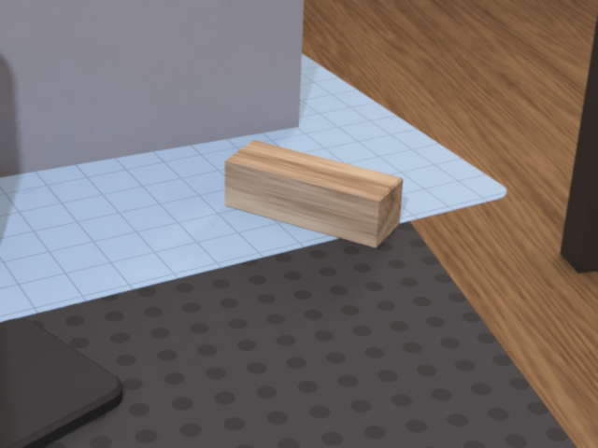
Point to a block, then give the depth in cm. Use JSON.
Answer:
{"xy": [313, 192], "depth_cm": 61.4}

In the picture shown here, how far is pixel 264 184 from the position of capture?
0.626 meters

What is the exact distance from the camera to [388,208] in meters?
0.612

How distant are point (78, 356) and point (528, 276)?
1.782 metres

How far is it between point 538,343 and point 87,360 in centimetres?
160.3

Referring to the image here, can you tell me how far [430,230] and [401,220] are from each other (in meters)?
1.731

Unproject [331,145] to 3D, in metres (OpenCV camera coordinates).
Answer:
(0.019, -0.046, 0.717)

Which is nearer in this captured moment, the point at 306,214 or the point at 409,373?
the point at 409,373

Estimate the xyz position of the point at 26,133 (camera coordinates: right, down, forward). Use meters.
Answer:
(-0.146, -0.048, 0.661)

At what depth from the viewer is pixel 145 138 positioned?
0.695 meters

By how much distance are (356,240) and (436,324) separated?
0.256 ft

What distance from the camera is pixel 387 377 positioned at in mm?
516

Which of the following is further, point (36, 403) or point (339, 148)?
point (339, 148)

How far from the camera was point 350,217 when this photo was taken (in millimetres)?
609

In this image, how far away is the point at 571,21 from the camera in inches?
136.61

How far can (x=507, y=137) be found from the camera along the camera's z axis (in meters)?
2.751

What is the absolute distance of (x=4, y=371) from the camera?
496mm

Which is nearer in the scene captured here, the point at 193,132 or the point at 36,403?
the point at 36,403
